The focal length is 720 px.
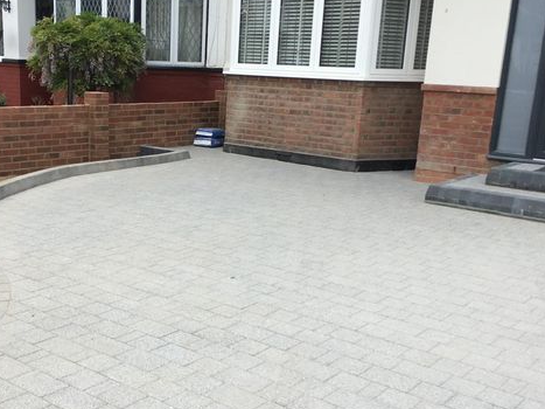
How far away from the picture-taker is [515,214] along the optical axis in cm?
823

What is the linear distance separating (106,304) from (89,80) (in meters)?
8.36

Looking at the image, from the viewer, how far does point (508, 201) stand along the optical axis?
8284 millimetres

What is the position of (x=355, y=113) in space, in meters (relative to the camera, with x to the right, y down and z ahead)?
(1.20, -1.31, 10.83)

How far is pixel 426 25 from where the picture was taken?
36.9 ft

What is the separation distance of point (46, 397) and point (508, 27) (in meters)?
7.59

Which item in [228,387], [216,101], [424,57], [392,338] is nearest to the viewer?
[228,387]

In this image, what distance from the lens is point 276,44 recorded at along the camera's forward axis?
462 inches

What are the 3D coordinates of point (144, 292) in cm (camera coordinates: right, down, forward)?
(-94, 65, 522)

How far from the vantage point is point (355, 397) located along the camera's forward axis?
12.4 ft

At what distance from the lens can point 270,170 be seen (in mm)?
10983

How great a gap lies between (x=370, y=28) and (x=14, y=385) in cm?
829

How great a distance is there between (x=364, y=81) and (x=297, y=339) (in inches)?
271

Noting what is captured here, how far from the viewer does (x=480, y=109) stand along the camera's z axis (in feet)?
31.1

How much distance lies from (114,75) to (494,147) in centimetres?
656

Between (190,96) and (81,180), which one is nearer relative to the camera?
(81,180)

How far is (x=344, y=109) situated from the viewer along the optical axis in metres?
10.9

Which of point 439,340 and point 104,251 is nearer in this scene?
point 439,340

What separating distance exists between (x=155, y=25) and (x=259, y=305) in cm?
999

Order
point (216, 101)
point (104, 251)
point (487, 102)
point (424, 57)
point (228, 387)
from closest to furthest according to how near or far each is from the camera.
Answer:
point (228, 387), point (104, 251), point (487, 102), point (424, 57), point (216, 101)

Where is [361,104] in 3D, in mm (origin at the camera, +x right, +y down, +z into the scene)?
(1277, -1442, 10794)

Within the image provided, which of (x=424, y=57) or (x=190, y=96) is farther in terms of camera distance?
(x=190, y=96)

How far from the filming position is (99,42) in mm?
12334
